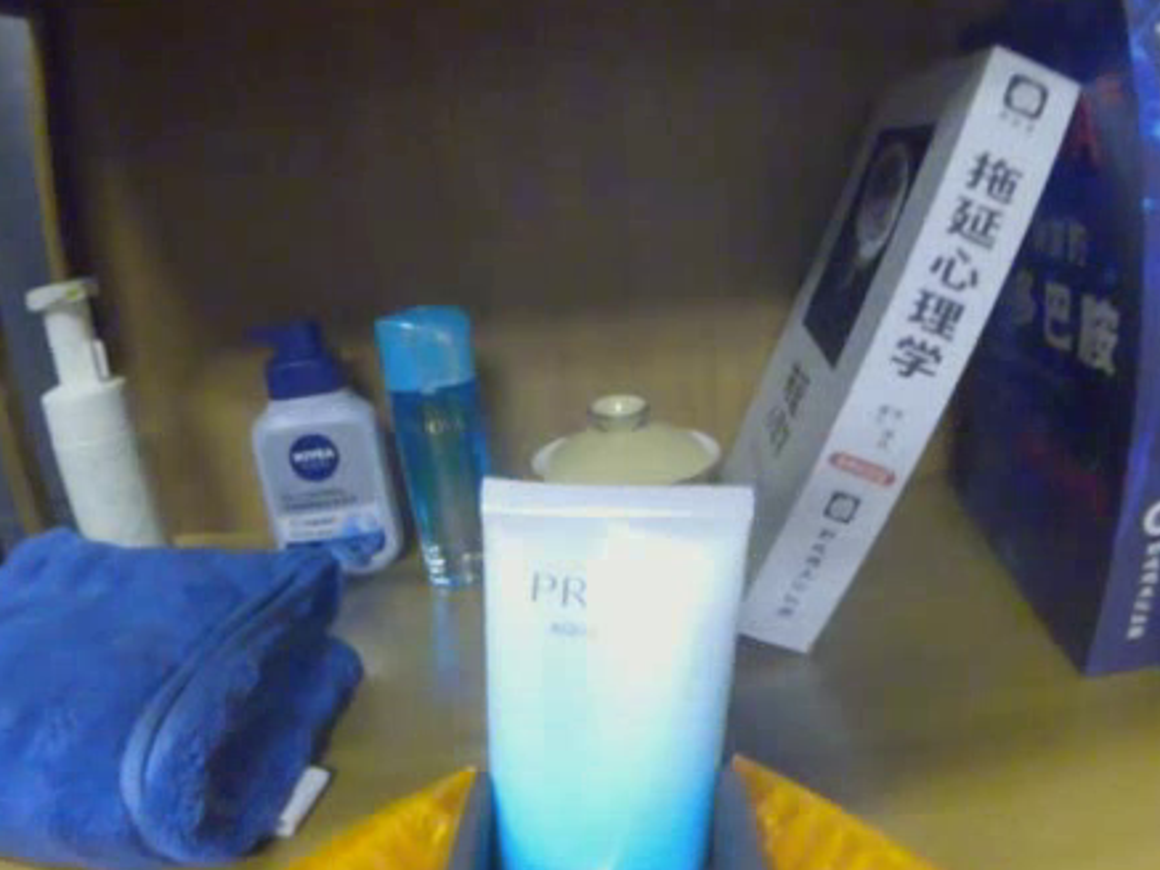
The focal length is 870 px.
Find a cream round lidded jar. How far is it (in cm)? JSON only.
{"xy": [627, 452], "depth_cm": 36.6}
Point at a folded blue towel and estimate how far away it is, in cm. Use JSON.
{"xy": [96, 698], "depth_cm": 20.8}
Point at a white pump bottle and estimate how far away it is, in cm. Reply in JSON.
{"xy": [88, 428], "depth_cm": 34.1}
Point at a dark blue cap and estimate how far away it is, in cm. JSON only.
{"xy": [301, 367], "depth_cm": 37.2}
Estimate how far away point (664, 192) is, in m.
0.415
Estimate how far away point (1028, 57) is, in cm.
26.0
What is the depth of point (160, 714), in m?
0.205
